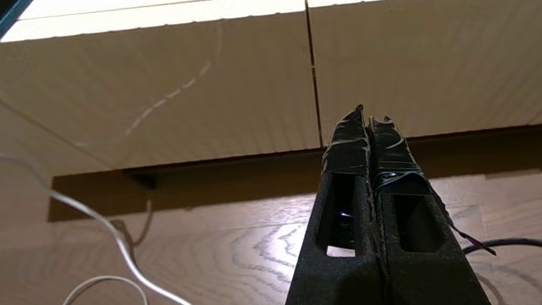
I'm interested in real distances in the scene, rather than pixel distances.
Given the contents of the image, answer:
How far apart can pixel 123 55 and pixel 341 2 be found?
0.606 feet

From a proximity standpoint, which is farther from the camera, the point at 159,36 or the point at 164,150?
the point at 164,150

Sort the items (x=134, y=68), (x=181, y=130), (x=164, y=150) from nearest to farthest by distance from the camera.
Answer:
(x=134, y=68) → (x=181, y=130) → (x=164, y=150)

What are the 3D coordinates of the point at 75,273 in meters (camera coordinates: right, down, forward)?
(-0.331, 0.207, 0.775)

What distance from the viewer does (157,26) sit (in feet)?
1.11

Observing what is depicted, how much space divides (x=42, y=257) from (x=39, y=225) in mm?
58

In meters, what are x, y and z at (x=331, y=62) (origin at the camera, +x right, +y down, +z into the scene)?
(0.055, -0.083, 0.394)

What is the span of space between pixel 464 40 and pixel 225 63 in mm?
216

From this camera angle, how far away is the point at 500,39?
37.0 centimetres

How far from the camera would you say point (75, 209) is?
2.633ft

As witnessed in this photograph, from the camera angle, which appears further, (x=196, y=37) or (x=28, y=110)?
(x=28, y=110)

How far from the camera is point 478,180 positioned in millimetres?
690

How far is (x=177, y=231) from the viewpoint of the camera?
2.458 ft

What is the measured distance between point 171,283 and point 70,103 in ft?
1.28

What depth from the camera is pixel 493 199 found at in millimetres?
677

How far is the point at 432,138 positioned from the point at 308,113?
12.43 inches

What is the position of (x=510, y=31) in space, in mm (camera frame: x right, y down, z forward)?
(213, -108, 359)

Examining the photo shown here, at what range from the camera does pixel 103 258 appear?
77.0cm

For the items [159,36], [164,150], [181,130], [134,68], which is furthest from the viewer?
[164,150]

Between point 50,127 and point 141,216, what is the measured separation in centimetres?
30.6

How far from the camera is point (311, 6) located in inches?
12.62

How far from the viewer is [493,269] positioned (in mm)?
644

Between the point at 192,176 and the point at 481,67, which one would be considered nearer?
the point at 481,67
